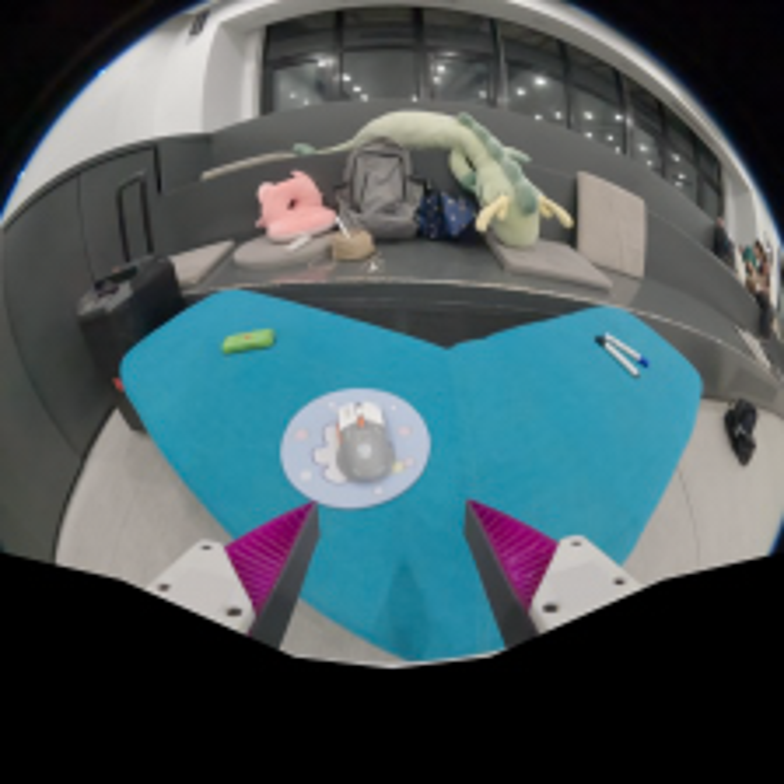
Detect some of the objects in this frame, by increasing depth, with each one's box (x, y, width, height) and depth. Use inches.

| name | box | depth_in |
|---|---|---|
| gray computer mouse | [336, 402, 60, 81] | 13.8 |
| green eraser | [220, 329, 56, 25] | 22.2 |
| green dragon plush toy | [294, 112, 280, 136] | 34.3 |
| gray seat cushion | [172, 242, 62, 45] | 36.6 |
| gray seat cushion | [234, 231, 98, 39] | 37.5 |
| gray seat cushion | [486, 231, 126, 59] | 38.2 |
| gray backpack | [336, 136, 88, 102] | 39.1 |
| gray seat cushion | [578, 172, 70, 104] | 39.4 |
| dark blue bag | [416, 186, 60, 56] | 41.6 |
| pink neck pillow | [256, 172, 80, 70] | 43.1 |

